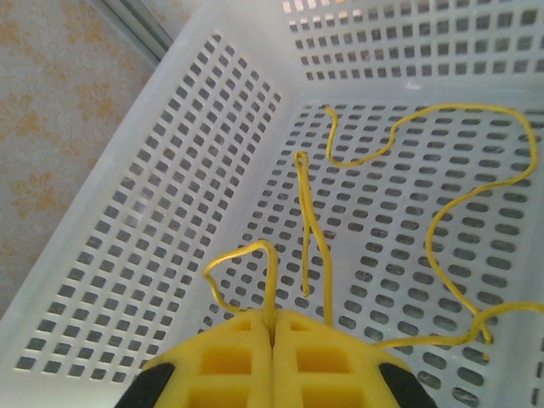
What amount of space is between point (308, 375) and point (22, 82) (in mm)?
457

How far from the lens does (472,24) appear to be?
18.8cm

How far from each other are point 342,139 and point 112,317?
0.656 ft

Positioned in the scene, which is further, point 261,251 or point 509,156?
point 261,251

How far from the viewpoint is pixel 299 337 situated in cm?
7.4

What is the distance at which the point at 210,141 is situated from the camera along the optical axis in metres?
0.246

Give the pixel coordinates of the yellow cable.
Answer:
[442,212]

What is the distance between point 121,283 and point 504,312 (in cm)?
21.6

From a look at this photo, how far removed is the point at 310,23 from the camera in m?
0.239

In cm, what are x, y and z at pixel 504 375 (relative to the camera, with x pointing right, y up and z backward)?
(10.2, -7.8, -14.7)

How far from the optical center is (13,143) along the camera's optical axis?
1.227 feet

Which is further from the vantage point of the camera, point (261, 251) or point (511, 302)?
point (261, 251)

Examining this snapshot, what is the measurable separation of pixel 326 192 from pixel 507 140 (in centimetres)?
11.3

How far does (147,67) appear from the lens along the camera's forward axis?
48.5 centimetres

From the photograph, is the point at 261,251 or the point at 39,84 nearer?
the point at 261,251

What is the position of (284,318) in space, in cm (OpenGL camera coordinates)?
(0.2, -3.0, -8.4)

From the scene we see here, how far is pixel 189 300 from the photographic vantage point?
0.796 feet

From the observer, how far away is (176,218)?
0.769 ft
